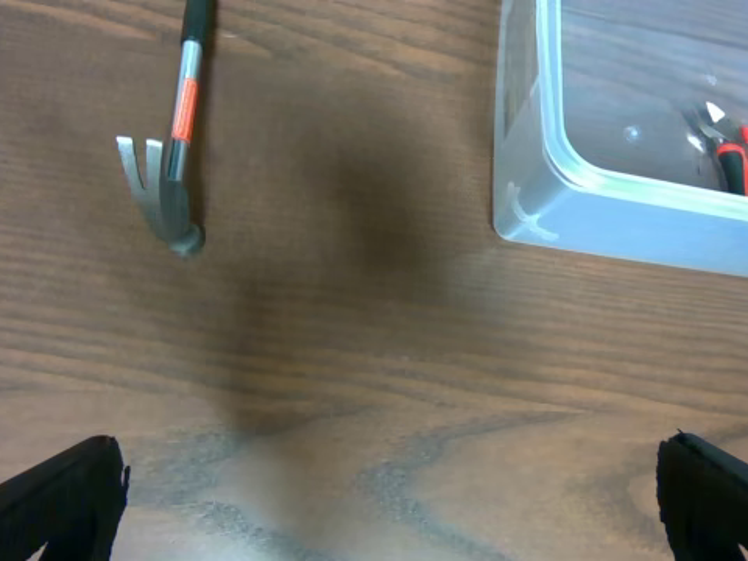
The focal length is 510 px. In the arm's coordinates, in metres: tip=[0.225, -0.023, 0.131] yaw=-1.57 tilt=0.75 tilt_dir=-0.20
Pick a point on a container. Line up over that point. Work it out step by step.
Container: pixel (611, 187)
Where the gripper would land: (348, 439)
Error right in the image ≈ 0.081 m
Error up in the image ≈ 0.087 m
Image right, in the arm's axes = (cos(yaw), sin(yaw)) = (cos(-1.57), sin(-1.57)) = (0.001, -1.000)
Image up, in the arm's axes = (-sin(yaw), cos(yaw)) = (1.000, 0.001)
Move = error right * image right + error up * image up = 0.081 * (0.001, -1.000) + 0.087 * (1.000, 0.001) = (0.087, -0.081) m
Target = tip + move = (0.225, -0.023) + (0.087, -0.081) = (0.312, -0.104) m
Length of the move = sqrt(0.087^2 + (-0.081)^2) = 0.119 m
Already lined up (within 0.02 m)? 0.119 >= 0.02, so no
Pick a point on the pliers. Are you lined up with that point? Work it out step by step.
Pliers: pixel (733, 139)
Where the gripper would land: (348, 439)
Error right in the image ≈ 0.232 m
Error up in the image ≈ 0.180 m
Image right, in the arm's axes = (cos(yaw), sin(yaw)) = (cos(-1.57), sin(-1.57)) = (0.001, -1.000)
Image up, in the arm's axes = (-sin(yaw), cos(yaw)) = (1.000, 0.001)
Move = error right * image right + error up * image up = 0.232 * (0.001, -1.000) + 0.180 * (1.000, 0.001) = (0.180, -0.232) m
Target = tip + move = (0.225, -0.023) + (0.180, -0.232) = (0.405, -0.255) m
Length of the move = sqrt(0.180^2 + (-0.232)^2) = 0.294 m
Lined up (within 0.02 m)? 0.294 >= 0.02, so no
